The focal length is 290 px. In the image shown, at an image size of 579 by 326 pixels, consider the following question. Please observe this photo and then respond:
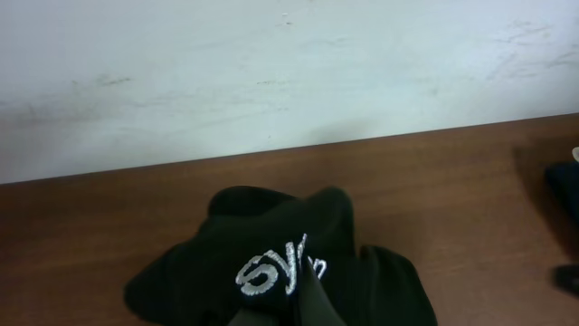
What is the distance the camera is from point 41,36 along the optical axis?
294 millimetres

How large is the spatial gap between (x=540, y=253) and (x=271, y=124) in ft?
1.428

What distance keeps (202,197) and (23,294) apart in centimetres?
24.5

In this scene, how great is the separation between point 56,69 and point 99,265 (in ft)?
0.822

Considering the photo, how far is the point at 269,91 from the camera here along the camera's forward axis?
0.406 metres

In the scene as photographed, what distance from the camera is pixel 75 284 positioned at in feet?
1.230

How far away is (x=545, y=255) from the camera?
0.417 m

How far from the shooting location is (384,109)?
0.478m

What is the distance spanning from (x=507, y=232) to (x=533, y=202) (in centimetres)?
8.3

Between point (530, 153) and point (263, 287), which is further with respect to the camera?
point (530, 153)

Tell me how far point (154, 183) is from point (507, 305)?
0.529 m

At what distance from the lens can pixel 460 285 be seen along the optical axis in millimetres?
390

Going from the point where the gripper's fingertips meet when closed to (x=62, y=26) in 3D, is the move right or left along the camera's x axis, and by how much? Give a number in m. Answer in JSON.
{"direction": "left", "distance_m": 0.226}

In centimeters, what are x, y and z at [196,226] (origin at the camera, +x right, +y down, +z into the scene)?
(-13.6, 9.2, 42.6)

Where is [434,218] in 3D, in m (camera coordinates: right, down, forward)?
(0.220, 0.084, 0.446)

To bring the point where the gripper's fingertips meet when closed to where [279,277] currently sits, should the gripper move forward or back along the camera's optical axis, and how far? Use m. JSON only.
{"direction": "back", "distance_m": 0.020}

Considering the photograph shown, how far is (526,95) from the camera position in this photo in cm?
51.6

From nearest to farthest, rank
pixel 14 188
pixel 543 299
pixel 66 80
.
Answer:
1. pixel 66 80
2. pixel 543 299
3. pixel 14 188

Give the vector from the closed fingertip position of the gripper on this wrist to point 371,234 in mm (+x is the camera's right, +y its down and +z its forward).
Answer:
(119, 70, 332)

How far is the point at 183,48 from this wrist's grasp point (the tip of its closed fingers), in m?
0.312

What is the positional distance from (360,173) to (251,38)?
27.3 centimetres

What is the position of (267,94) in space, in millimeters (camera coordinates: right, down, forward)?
(-32, -96, 410)

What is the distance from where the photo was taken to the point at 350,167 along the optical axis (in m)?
0.496

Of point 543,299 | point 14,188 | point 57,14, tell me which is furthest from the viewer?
point 14,188

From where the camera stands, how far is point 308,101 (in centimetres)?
43.6

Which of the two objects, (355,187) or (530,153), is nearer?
(355,187)
